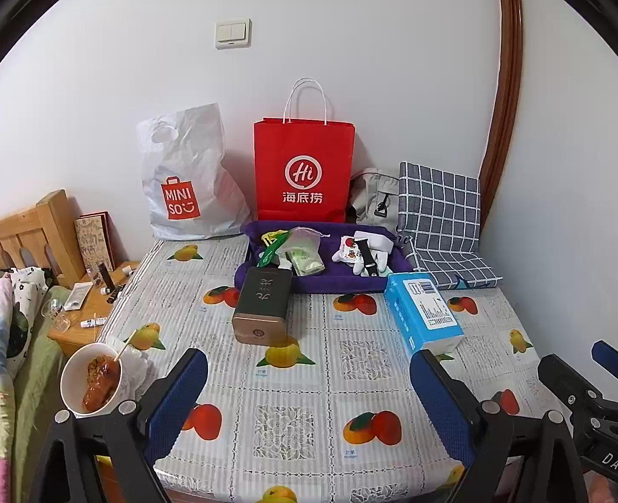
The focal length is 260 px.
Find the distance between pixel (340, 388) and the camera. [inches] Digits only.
13.3

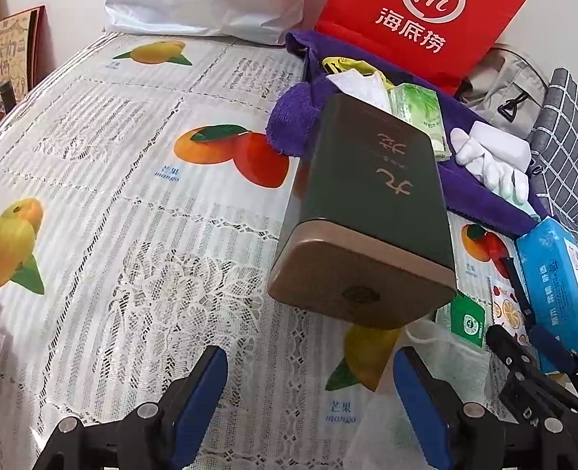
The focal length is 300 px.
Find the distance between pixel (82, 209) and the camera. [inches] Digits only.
5.8

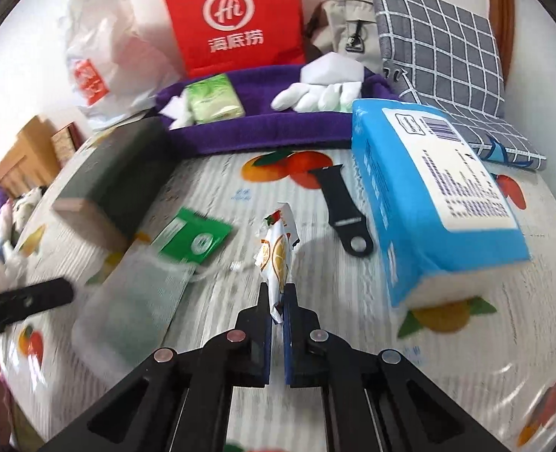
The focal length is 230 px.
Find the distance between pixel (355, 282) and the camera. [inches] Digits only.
5.3

